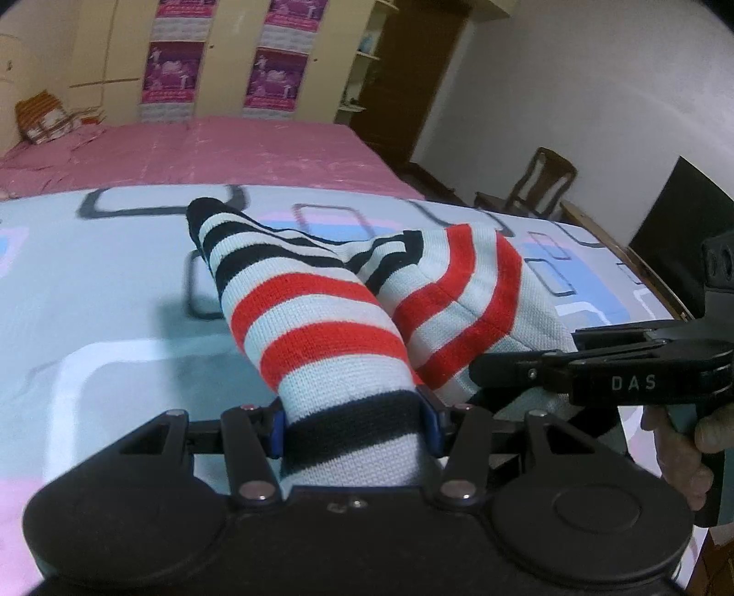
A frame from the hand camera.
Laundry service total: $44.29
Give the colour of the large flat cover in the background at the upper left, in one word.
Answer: Pink
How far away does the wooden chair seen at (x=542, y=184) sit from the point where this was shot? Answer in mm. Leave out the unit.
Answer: 2203
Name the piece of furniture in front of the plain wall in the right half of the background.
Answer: It is a wooden chair.
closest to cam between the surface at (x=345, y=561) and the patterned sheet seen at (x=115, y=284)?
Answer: surface at (x=345, y=561)
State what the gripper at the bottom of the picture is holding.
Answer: The gripper is holding a striped knitted cloth or garment.
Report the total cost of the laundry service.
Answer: The laundry service costs $44.29 in total.
